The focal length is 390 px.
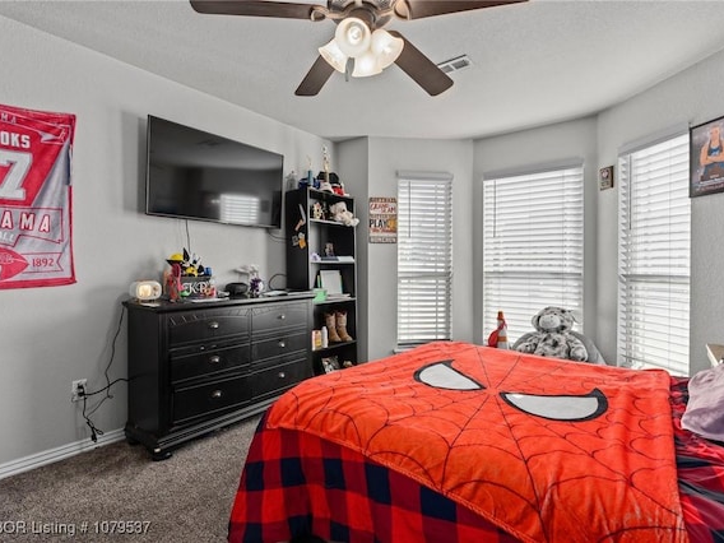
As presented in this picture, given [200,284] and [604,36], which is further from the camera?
[200,284]

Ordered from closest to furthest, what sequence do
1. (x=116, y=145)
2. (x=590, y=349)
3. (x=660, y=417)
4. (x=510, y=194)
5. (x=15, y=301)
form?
(x=660, y=417) < (x=15, y=301) < (x=116, y=145) < (x=590, y=349) < (x=510, y=194)

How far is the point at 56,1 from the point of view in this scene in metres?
2.03

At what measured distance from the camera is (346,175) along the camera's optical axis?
4257 mm

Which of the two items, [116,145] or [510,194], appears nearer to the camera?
[116,145]

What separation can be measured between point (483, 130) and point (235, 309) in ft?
9.55

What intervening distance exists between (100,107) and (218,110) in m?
0.87

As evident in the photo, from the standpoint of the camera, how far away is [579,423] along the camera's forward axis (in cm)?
128

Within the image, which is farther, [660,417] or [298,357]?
[298,357]

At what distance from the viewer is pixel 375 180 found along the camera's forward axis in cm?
408

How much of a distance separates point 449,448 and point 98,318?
2.41 meters

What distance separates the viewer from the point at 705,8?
6.72 feet

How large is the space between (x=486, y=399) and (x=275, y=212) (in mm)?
2564

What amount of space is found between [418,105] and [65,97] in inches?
96.8

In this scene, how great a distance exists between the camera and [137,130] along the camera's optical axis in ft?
8.83

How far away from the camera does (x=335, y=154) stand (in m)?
4.31

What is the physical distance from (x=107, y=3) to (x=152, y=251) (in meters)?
1.47

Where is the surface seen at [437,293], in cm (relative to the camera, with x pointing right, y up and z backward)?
(81, -24, -420)

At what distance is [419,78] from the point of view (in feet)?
6.06

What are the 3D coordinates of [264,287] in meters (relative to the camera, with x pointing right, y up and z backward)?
(-0.85, -0.14, -3.41)

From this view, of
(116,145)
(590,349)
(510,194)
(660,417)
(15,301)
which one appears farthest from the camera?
(510,194)

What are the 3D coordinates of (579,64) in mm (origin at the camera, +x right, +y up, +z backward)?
(1444, 1377, -2609)

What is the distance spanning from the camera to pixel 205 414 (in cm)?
255
